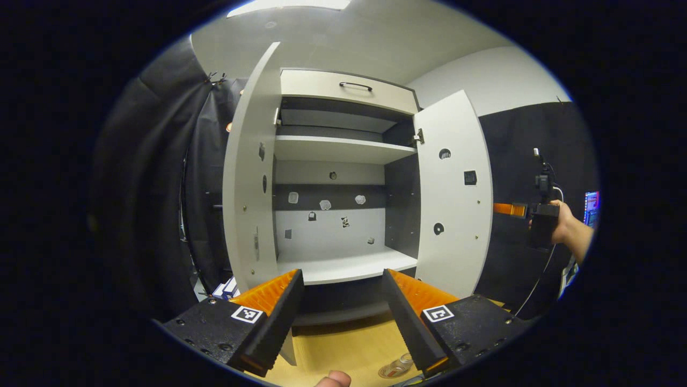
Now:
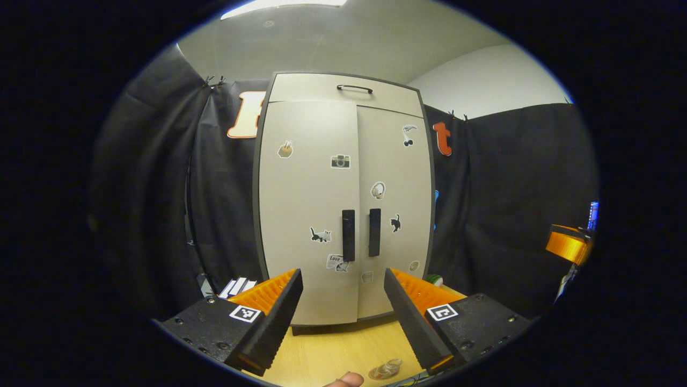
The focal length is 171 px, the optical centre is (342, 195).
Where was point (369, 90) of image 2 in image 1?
[369, 88]
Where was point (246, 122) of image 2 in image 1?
hidden
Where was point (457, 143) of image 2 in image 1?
hidden
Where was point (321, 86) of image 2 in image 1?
[323, 83]
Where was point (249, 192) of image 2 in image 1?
hidden
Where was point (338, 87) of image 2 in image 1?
[340, 84]
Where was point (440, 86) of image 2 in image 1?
[433, 91]
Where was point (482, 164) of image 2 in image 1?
hidden
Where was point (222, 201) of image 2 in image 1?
[217, 196]
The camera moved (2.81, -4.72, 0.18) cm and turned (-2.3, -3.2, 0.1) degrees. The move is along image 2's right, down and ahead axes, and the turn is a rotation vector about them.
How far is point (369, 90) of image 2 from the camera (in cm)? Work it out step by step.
Match in image 1: (369, 88)
Lens distortion: too large to triangulate
Depth: about 43.7 cm
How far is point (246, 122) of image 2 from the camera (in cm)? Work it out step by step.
Match in image 1: hidden, so can't triangulate
Depth: about 64.8 cm
